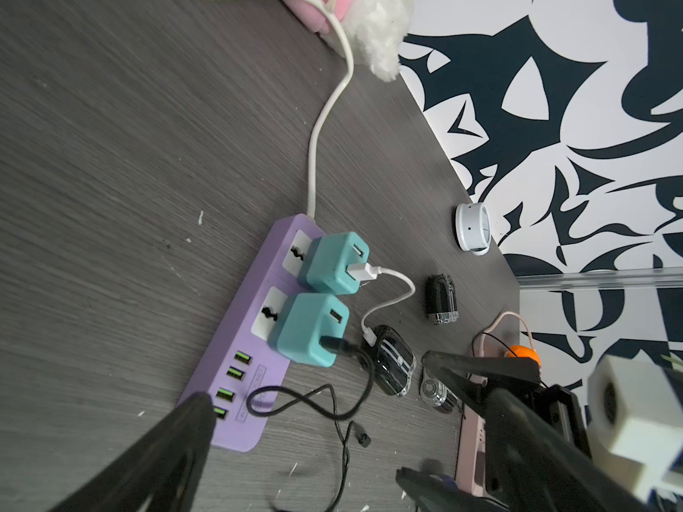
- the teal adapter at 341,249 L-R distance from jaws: 0.2 centimetres left
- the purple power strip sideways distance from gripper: 5.4 centimetres left
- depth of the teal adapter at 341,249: 20.8 centimetres
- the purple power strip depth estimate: 20.9 centimetres
